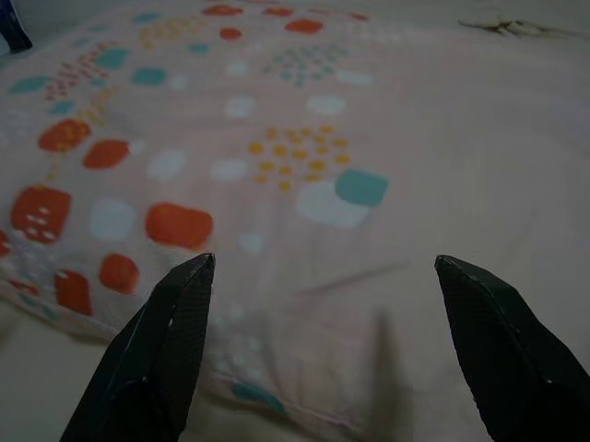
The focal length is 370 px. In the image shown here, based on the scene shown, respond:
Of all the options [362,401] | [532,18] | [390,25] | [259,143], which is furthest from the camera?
[532,18]

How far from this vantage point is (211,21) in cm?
32.3

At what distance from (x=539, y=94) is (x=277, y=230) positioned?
0.20 metres

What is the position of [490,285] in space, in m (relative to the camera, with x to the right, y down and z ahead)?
(0.045, 0.016, 0.086)

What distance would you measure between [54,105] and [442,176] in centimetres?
26.9

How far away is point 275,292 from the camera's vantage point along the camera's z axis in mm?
179

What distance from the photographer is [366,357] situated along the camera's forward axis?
0.544 ft

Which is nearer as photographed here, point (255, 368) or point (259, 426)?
point (255, 368)

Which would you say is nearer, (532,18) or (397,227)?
(397,227)

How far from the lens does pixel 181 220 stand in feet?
0.66

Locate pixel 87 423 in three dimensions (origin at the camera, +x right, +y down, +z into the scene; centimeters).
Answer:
(-3.3, 3.3, 6.0)

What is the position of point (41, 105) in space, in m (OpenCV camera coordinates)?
(-0.186, -0.082, 0.276)

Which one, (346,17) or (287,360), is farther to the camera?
(346,17)

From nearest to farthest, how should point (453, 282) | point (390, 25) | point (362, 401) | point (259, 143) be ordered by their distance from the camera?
point (453, 282) → point (362, 401) → point (259, 143) → point (390, 25)

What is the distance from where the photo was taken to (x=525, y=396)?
0.221 feet

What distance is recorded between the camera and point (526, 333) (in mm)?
72

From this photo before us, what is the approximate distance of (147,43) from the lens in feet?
1.00

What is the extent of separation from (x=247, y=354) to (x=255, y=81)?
0.593 feet

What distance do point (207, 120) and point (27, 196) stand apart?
121 millimetres

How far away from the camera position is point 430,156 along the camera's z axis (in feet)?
0.69

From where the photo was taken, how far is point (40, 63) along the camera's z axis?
32.2cm

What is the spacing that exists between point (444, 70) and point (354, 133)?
0.332ft

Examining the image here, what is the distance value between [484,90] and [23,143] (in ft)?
1.02
